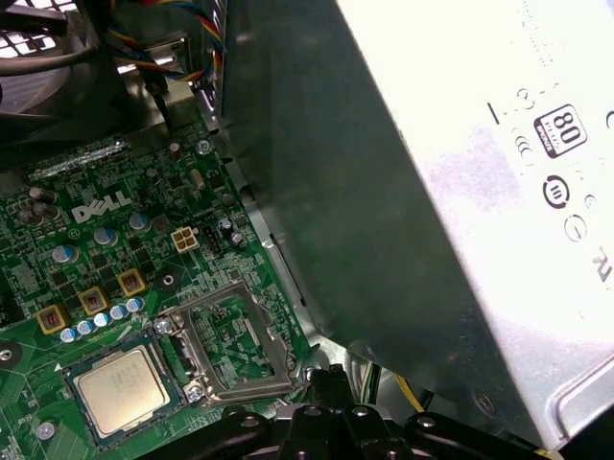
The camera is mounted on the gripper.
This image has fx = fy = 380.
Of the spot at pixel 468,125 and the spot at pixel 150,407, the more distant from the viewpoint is the spot at pixel 150,407.
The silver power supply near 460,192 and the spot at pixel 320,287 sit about 10 centimeters from each other.
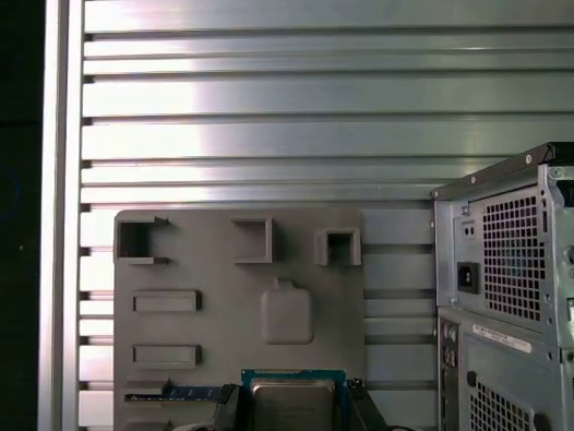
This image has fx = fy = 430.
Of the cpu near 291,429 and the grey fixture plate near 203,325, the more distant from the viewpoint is the grey fixture plate.
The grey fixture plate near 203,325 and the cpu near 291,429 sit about 24 centimeters from each other.
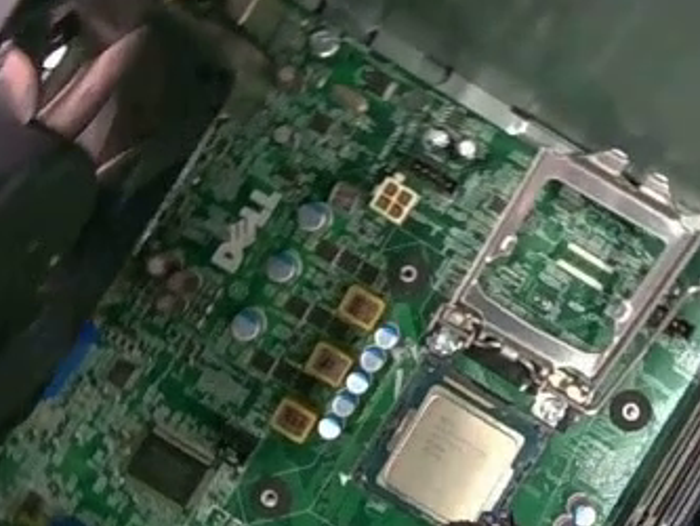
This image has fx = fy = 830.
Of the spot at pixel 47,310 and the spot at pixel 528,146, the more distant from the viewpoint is the spot at pixel 528,146.
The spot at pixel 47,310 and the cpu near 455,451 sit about 11 centimeters from each other.
